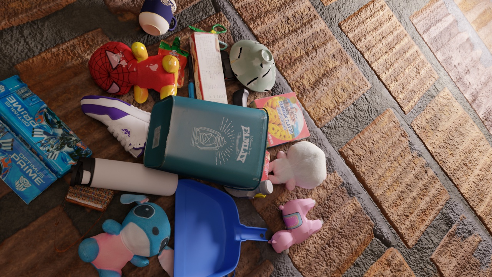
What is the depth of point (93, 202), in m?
0.711
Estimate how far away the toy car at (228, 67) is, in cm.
101.1
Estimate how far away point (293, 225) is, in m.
0.916
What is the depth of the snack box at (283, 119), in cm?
103.0
